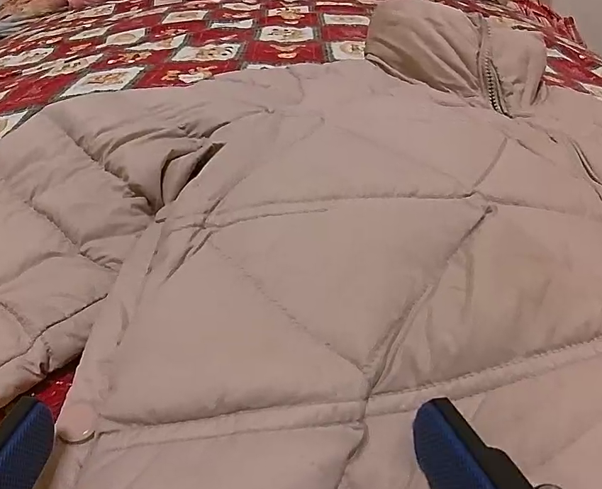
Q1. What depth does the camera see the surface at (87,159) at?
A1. 21.2 centimeters

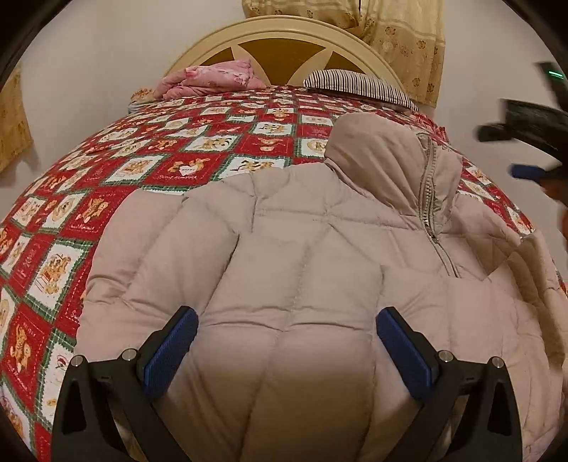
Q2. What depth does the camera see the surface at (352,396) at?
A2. 7.4 centimeters

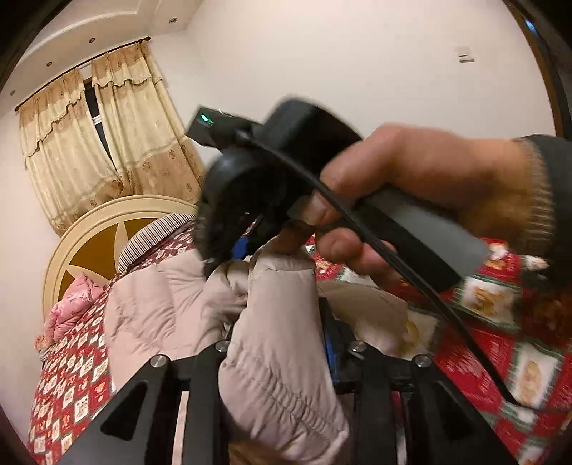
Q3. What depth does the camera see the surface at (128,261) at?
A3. 108.6 centimeters

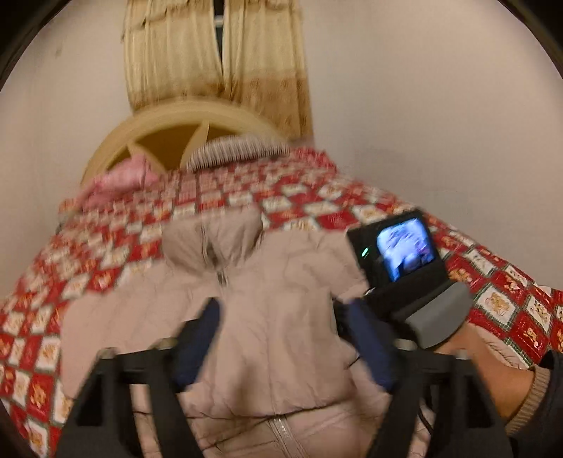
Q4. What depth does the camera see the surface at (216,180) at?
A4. 91.6 centimeters

